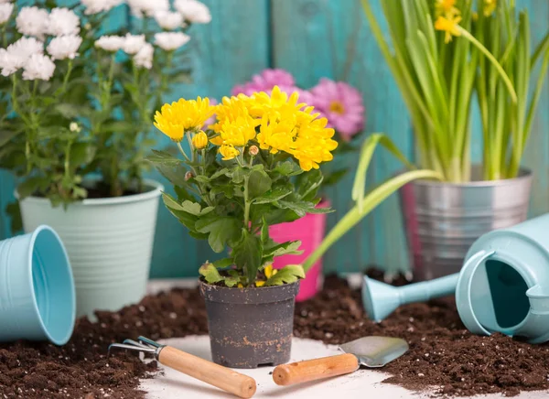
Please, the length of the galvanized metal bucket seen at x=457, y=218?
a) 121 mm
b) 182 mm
b
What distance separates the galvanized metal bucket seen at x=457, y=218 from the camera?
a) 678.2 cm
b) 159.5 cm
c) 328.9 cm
b
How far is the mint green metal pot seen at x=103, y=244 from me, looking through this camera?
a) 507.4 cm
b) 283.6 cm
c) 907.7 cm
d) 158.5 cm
d
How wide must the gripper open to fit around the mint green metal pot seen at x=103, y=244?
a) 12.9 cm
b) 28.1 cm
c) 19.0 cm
c
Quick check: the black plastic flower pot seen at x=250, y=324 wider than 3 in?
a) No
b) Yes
b
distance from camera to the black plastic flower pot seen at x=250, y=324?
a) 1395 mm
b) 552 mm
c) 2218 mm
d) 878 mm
a
